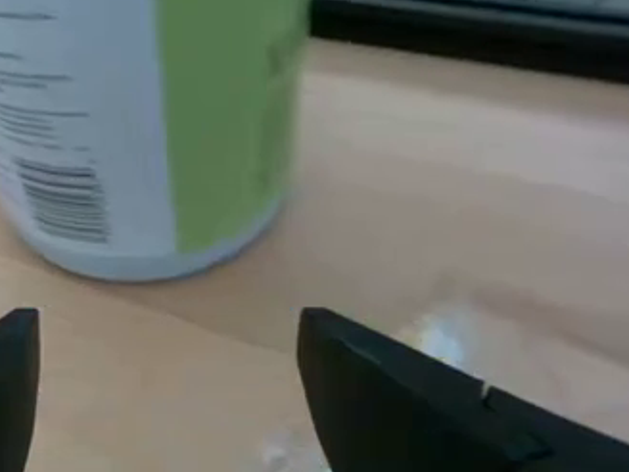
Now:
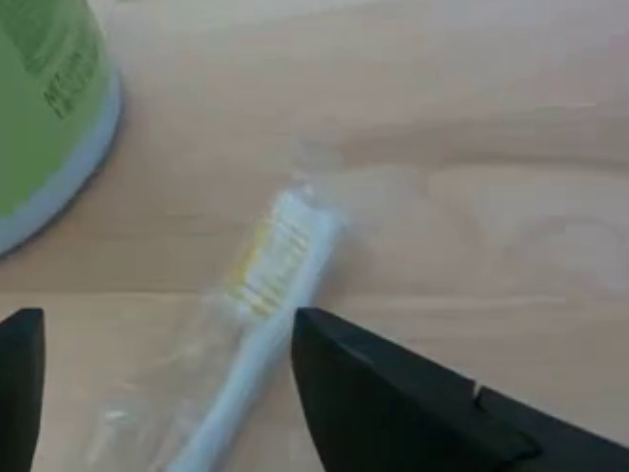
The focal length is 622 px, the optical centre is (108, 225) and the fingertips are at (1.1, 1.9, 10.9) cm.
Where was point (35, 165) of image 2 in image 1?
[224, 224]
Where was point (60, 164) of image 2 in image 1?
[240, 228]
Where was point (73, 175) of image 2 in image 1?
[243, 239]
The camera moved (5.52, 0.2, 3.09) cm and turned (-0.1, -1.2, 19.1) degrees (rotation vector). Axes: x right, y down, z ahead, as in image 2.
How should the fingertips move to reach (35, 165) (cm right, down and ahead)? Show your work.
Match in image 1: (224, 224)
Lens distortion: small
Without the rotation = (224, 224) rotated by (0.1, 1.2, -19.1) degrees = (230, 183)
Shift in x = 230 - 35 = 195 px
Pixels from centre = 230 - 108 = 122 px
Depth = (focal length · move right - pixels from centre · move ahead) / shift = (622 · 5.52 - 122 · 3.09) / 195 = (3433.44 - 376.98) / 195 = 3056.46 / 195 = 15.7 cm
Right of the camera = (x - centre x) · depth / focal length = (35 - 108) · 15.7 / 622 = -1.8 cm
Down from the camera = (y - centre y) · depth / focal length = (165 - 225) · 15.7 / 622 = -1.5 cm
From the fingertips = (right, down, depth) - fingertips = (-1.8, -1.5, 15.7) - (1.1, 1.9, 10.9) = (-2.9, -3.4, 4.8) cm
Is that point where the fingertips would close? no
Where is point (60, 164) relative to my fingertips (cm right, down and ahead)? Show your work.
Match in image 1: (240, 228)
Lens distortion: small
Without the rotation = (240, 228) rotated by (0.1, 1.2, -19.1) degrees = (247, 181)
Shift in x = 247 - 60 = 187 px
Pixels from centre = 247 - 108 = 139 px
Depth = (focal length · move right - pixels from centre · move ahead) / shift = (622 · 5.52 - 139 · 3.09) / 187 = (3433.44 - 429.51) / 187 = 3003.93 / 187 = 16.1 cm
Right of the camera = (x - centre x) · depth / focal length = (60 - 108) · 16.1 / 622 = -1.2 cm
Down from the camera = (y - centre y) · depth / focal length = (164 - 225) · 16.1 / 622 = -1.6 cm
From the fingertips = (right, down, depth) - fingertips = (-1.2, -1.6, 16.1) - (1.1, 1.9, 10.9) = (-2.3, -3.5, 5.2) cm
Is that point where the fingertips would close? no
